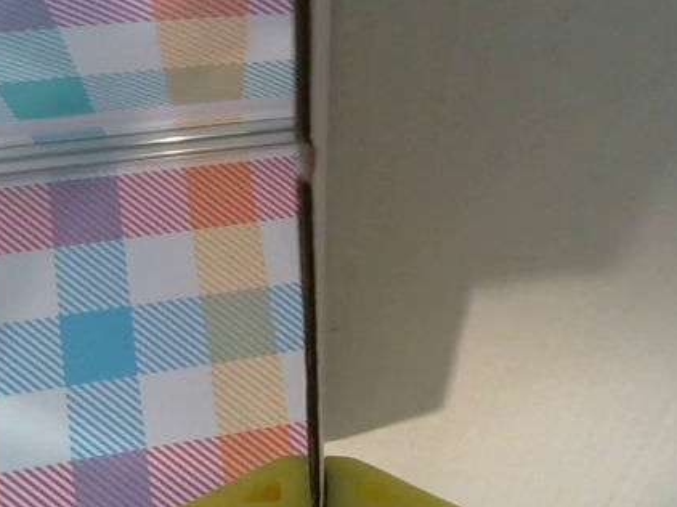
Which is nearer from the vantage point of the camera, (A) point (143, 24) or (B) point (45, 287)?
(A) point (143, 24)

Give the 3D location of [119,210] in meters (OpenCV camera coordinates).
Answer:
(-0.284, -0.055, 0.804)

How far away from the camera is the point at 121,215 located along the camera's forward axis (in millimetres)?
803

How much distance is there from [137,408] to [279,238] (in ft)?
0.915

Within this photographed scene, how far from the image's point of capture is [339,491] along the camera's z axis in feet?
0.261

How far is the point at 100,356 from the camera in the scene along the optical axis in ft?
2.489

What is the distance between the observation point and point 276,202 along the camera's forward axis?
33.25 inches

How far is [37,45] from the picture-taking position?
58.2cm

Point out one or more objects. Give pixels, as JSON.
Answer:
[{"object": "cardboard", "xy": [522, 109]}]

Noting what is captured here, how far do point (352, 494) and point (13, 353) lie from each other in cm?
77.7

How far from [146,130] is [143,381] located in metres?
0.317

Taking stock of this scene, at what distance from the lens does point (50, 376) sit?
74.3 centimetres

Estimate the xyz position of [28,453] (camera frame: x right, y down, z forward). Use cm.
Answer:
(-36.5, 23.5, 71.9)

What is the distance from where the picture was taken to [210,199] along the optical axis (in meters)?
0.829

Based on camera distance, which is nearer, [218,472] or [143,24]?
[143,24]

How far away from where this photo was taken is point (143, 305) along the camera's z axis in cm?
78.2

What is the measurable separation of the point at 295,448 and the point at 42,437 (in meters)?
0.302

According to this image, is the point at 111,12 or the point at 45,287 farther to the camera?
the point at 45,287
